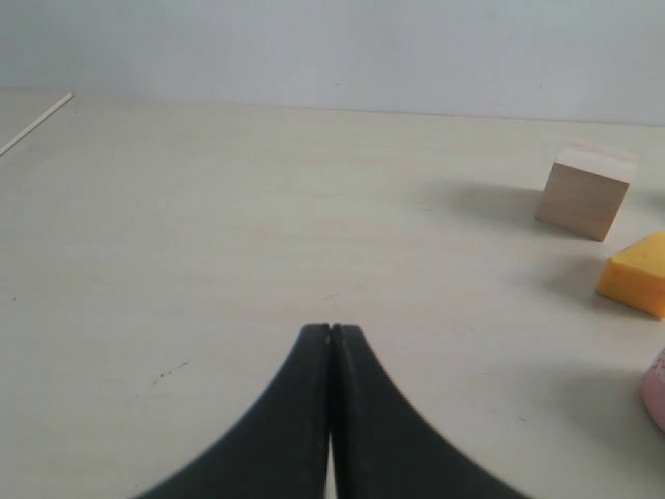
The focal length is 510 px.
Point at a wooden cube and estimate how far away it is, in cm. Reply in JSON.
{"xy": [586, 189], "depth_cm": 43.4}
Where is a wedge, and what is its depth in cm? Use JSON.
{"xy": [636, 273], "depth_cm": 36.7}
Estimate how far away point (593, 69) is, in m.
0.620
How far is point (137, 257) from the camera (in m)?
0.412
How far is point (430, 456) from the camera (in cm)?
6.8
